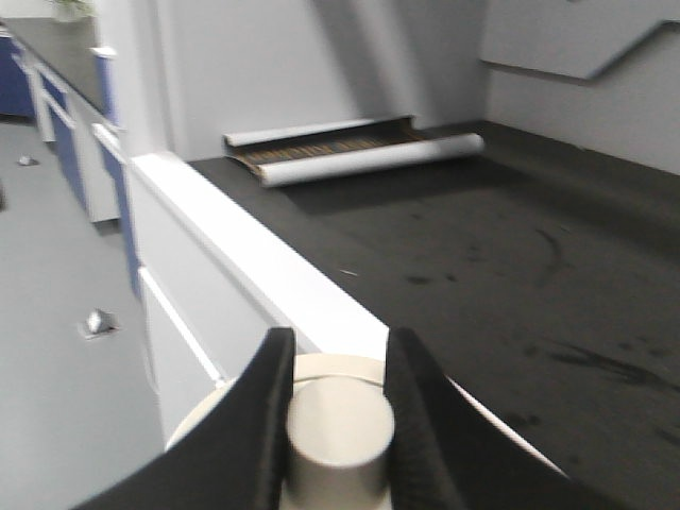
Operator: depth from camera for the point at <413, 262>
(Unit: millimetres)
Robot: 592 mm
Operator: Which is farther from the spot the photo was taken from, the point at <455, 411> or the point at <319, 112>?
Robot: The point at <319, 112>
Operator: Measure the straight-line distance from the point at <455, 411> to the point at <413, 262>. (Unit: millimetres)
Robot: 512 mm
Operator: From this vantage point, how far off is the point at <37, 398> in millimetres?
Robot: 1570 mm
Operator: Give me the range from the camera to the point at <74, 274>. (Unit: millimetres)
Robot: 2190 mm
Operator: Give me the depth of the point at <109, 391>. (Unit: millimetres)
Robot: 1606 mm
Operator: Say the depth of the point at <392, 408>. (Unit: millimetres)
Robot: 108 mm
